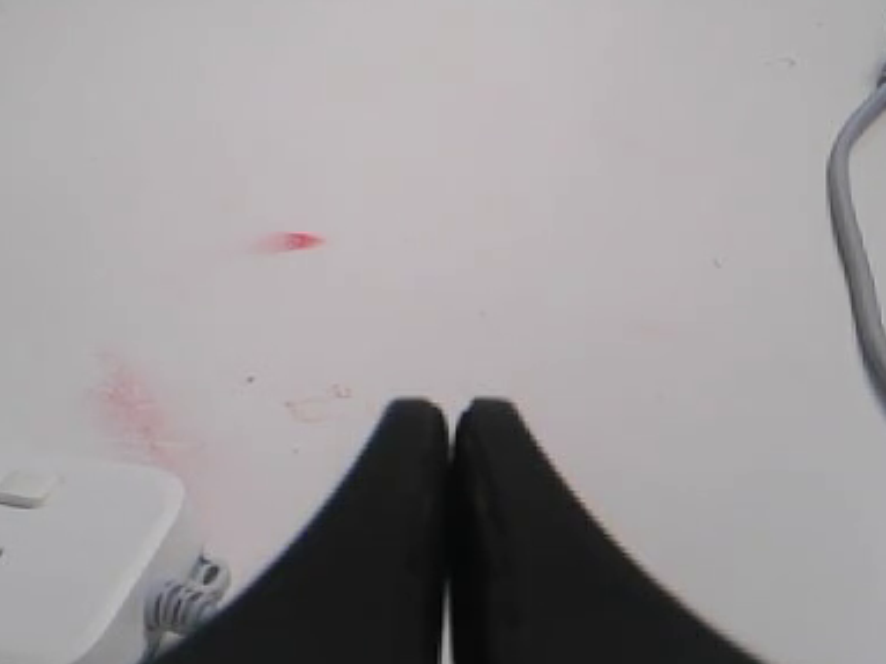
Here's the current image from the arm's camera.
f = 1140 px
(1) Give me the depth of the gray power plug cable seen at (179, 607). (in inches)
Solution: 12.2 inches or so.
